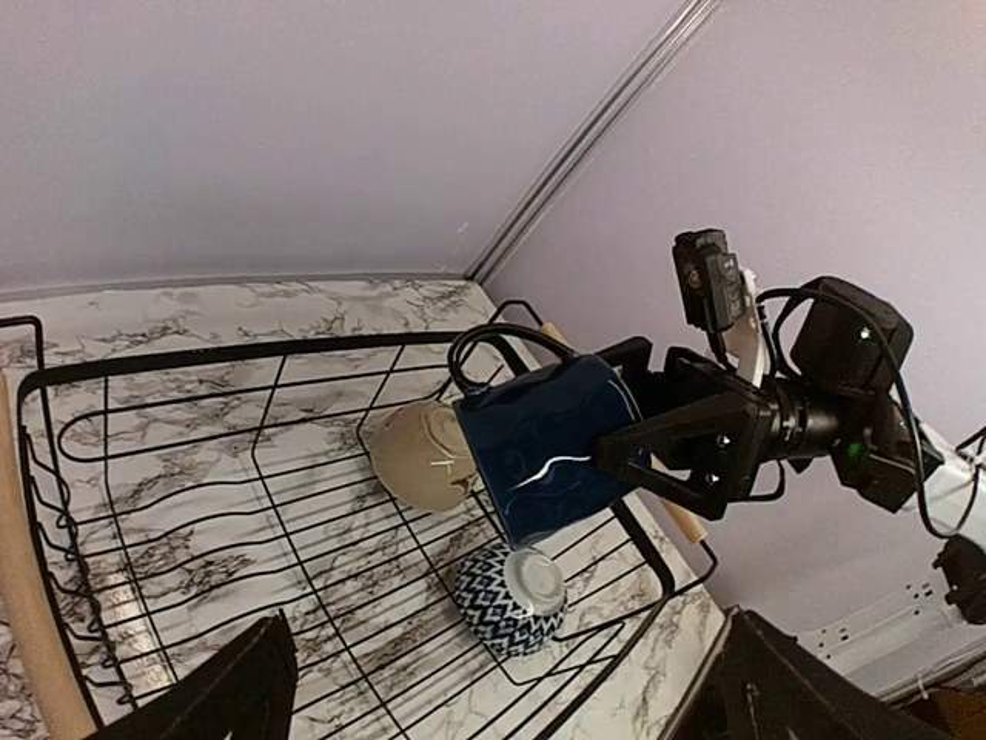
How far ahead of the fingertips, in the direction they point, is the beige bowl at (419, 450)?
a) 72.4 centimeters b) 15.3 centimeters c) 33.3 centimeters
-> c
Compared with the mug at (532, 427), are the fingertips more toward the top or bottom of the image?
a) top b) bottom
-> b
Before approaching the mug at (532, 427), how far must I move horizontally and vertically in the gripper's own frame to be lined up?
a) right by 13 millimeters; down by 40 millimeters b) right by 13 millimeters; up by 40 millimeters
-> a
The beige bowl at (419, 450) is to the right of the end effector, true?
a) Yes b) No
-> b
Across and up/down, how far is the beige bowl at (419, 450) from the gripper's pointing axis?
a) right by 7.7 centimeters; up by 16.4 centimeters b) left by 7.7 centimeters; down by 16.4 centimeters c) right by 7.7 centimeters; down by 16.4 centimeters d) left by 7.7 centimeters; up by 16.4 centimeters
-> b
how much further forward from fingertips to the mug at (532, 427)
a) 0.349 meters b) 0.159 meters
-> b
